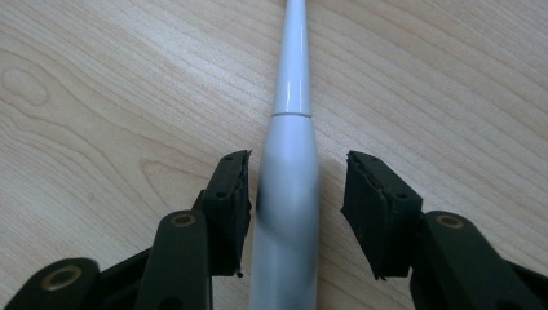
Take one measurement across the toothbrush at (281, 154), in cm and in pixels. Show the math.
Real size ~ 1.8 cm
Edges: (262, 154), (317, 156)
Size in pixels = sqrt((317 - 262)**2 + (156 - 154)**2) = 55 px
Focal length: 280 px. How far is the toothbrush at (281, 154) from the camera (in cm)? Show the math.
Depth = focal length * real size / size in pixels = 280 * 1.8 / 55 = 9.2 cm
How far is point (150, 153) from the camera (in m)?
0.123
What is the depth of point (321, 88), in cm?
12.3
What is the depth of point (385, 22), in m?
0.124
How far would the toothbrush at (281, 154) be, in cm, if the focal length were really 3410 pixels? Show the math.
Depth = focal length * real size / size in pixels = 3410 * 1.8 / 55 = 111.6 cm
